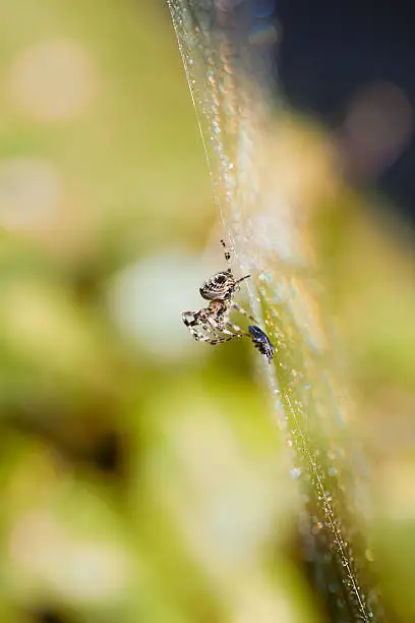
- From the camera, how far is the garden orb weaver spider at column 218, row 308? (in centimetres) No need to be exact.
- 17 cm
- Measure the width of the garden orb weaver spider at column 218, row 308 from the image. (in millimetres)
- 14 mm
